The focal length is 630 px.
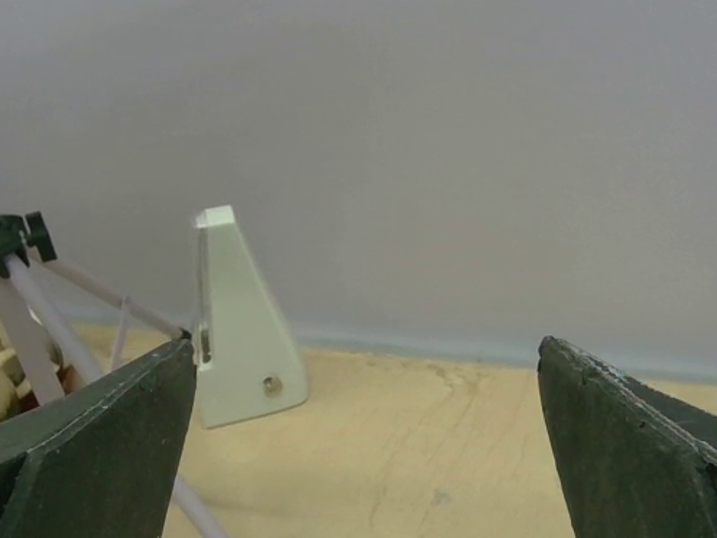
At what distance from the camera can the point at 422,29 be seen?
54.0 cm

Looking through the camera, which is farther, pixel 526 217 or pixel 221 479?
pixel 526 217

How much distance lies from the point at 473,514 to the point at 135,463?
43.7 centimetres

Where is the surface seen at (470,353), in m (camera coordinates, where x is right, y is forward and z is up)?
(0.123, 0.686, -0.093)

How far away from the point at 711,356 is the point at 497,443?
25.0cm

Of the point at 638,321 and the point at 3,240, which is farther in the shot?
the point at 638,321

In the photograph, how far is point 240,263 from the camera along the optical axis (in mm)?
549

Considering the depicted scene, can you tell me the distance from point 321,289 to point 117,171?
260 millimetres

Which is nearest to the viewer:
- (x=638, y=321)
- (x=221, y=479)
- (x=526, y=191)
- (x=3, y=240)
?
(x=3, y=240)

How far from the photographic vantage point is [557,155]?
1.849ft

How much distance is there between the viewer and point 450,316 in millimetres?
678

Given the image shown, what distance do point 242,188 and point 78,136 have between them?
0.191 meters

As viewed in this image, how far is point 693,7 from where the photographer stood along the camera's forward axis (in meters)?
0.478

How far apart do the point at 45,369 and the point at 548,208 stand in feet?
1.474

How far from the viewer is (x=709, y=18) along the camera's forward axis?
479 millimetres

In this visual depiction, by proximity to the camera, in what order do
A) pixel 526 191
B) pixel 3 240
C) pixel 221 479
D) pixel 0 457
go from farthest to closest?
pixel 526 191
pixel 221 479
pixel 3 240
pixel 0 457

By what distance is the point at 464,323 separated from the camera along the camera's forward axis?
67.7 centimetres

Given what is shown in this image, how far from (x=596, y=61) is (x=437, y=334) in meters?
0.321

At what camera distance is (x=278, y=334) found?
1.916 ft

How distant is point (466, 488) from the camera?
0.516 metres

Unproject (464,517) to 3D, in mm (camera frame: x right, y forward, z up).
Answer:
(84, 492, -196)

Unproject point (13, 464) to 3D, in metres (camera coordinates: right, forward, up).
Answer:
(-0.042, 0.075, -0.024)
